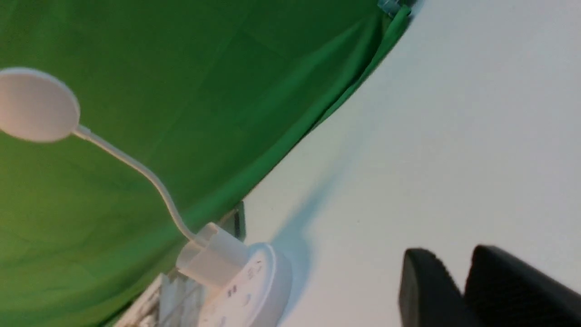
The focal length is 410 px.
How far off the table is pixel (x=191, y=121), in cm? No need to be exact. around 16 cm
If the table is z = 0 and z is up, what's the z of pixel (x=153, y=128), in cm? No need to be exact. around 19 cm
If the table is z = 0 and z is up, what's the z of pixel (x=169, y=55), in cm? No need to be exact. around 24 cm
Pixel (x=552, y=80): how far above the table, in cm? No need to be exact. around 0 cm
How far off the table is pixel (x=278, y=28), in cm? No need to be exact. around 15 cm
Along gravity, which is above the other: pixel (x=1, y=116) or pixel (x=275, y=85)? pixel (x=1, y=116)
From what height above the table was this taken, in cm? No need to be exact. around 25 cm
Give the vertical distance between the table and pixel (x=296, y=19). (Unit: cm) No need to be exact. around 13 cm
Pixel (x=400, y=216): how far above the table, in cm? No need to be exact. around 0 cm
